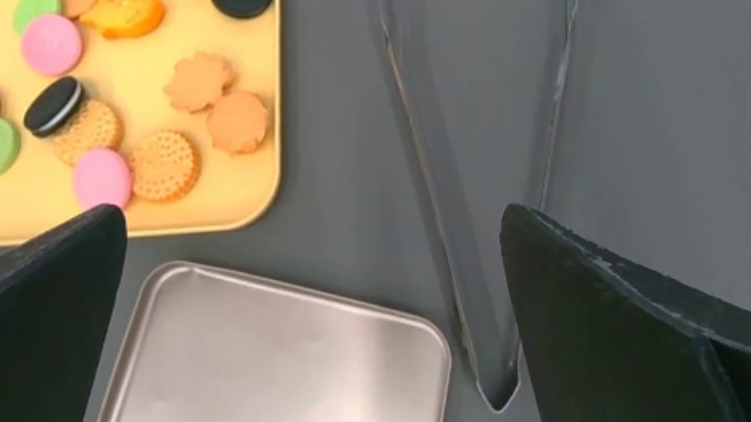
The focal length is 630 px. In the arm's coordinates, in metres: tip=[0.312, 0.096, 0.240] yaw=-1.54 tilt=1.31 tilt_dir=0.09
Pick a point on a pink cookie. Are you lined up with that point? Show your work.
Pink cookie: pixel (53, 45)
Going straight down, the gripper lands at: (402, 335)
Offset right in the picture ≈ -0.236 m
Offset up in the picture ≈ 0.199 m
Picture right, in the arm's axes = (cos(yaw), sin(yaw)) = (cos(-1.54), sin(-1.54)) = (0.031, -1.000)
Picture up, in the arm's axes = (-sin(yaw), cos(yaw)) = (1.000, 0.031)
Move = offset right × picture right + offset up × picture up = -0.236 × (0.031, -1.000) + 0.199 × (1.000, 0.031) = (0.192, 0.242) m
Goal = tip + move = (0.312, 0.096) + (0.192, 0.242) = (0.504, 0.338) m
Distance to move = √(0.192² + 0.242²) = 0.309 m
Lined up (within 0.02 m)? 0.309 ≥ 0.02, so no
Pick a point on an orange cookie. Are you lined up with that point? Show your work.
Orange cookie: pixel (200, 79)
Going straight down, the gripper lands at: (402, 335)
Offset right in the picture ≈ -0.123 m
Offset up in the picture ≈ 0.163 m
Picture right, in the arm's axes = (cos(yaw), sin(yaw)) = (cos(-1.54), sin(-1.54)) = (0.031, -1.000)
Picture up, in the arm's axes = (-sin(yaw), cos(yaw)) = (1.000, 0.031)
Move = offset right × picture right + offset up × picture up = -0.123 × (0.031, -1.000) + 0.163 × (1.000, 0.031) = (0.159, 0.128) m
Goal = tip + move = (0.312, 0.096) + (0.159, 0.128) = (0.471, 0.224) m
Distance to move = √(0.159² + 0.128²) = 0.204 m
Lined up (within 0.02 m)? 0.204 ≥ 0.02, so no
